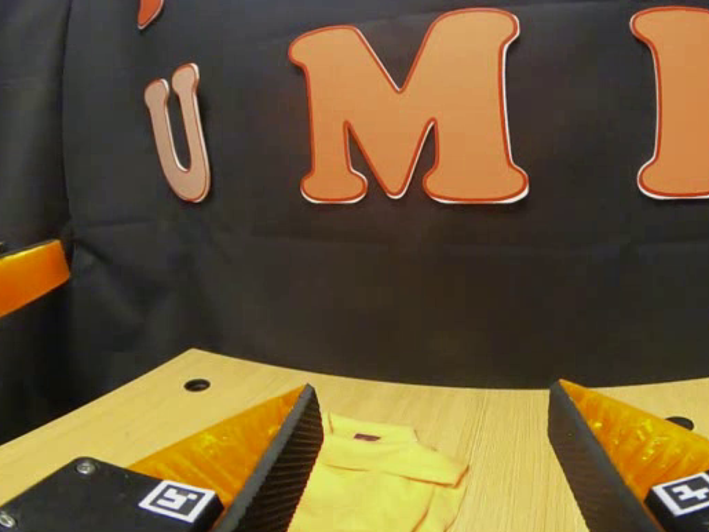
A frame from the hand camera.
* **distance camera to point (181,135):** 0.791 m
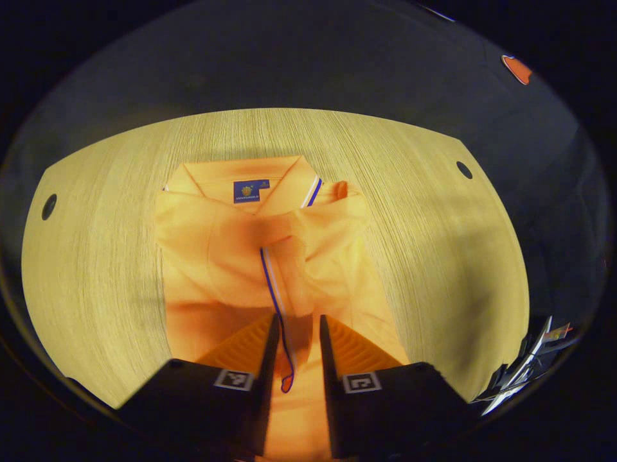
* **distance camera to point (227,123):** 0.271 m
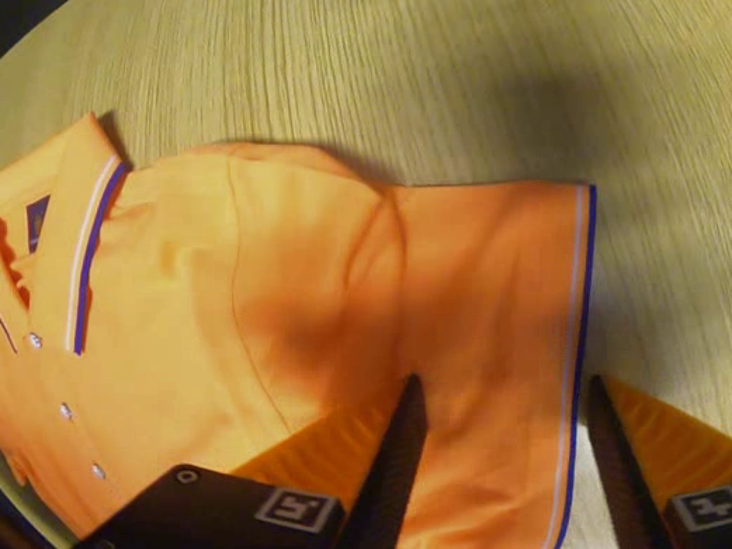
* **distance camera to point (521,215):** 0.137 m
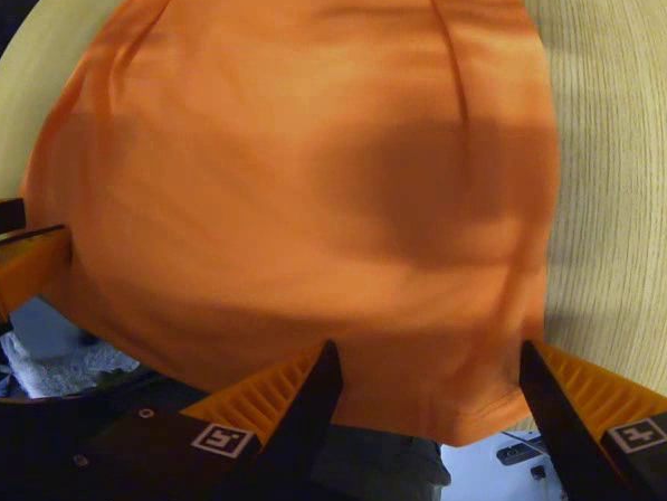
* **distance camera to point (436,29):** 0.131 m
